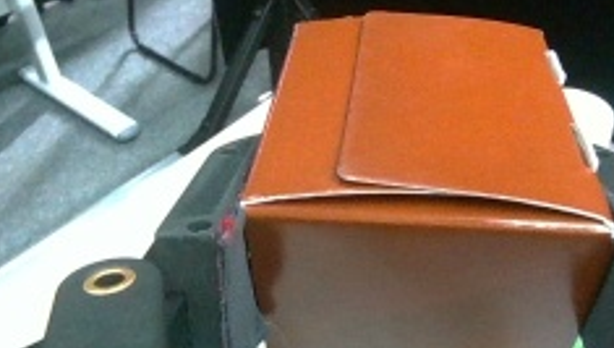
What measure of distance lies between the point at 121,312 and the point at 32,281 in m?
0.362

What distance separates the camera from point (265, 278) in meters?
0.087

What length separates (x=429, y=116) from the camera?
9.3 cm

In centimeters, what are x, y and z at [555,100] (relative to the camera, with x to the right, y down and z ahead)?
(4.5, -1.3, 9.9)

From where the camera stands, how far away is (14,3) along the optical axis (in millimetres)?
1486

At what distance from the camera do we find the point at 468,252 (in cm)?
7.9

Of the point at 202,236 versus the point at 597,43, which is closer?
the point at 202,236

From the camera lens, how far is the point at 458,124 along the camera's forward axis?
0.092 meters

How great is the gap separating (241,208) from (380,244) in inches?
0.80

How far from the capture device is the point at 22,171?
1.415 m

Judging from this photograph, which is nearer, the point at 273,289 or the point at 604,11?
the point at 273,289

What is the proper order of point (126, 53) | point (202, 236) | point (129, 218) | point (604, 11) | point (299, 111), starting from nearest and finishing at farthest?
point (202, 236), point (299, 111), point (129, 218), point (604, 11), point (126, 53)

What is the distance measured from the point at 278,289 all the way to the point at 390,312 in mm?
18

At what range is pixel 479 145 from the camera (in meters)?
0.087

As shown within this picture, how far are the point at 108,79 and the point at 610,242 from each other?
69.54 inches

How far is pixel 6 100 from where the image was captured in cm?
164.5

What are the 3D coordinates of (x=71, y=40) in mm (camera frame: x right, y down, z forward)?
(-754, -432, 1892)

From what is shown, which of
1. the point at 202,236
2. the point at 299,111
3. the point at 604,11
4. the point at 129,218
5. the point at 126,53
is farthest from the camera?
the point at 126,53

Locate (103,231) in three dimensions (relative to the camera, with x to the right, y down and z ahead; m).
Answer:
(-0.145, 0.041, 0.421)

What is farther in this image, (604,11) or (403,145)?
(604,11)

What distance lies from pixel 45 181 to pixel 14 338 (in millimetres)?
1119

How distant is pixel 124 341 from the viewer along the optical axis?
0.063 metres

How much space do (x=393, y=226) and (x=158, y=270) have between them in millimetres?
32
